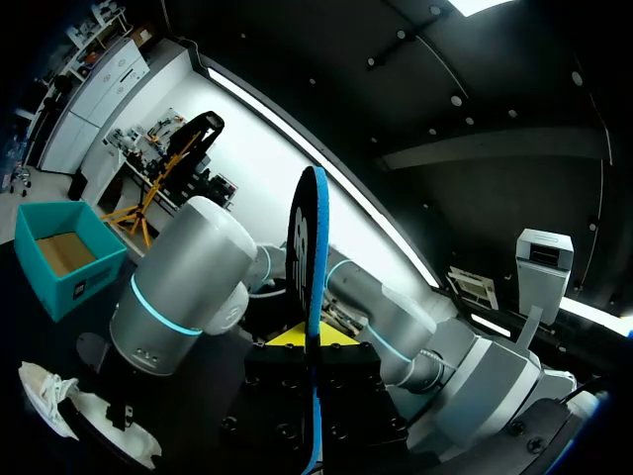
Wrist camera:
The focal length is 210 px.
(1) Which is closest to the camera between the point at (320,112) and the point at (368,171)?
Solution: point at (320,112)
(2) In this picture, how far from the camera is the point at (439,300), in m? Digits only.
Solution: 4.20
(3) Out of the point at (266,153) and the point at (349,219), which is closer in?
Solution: point at (266,153)
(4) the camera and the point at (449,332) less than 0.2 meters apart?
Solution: No
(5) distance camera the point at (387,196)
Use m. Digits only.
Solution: 3.29
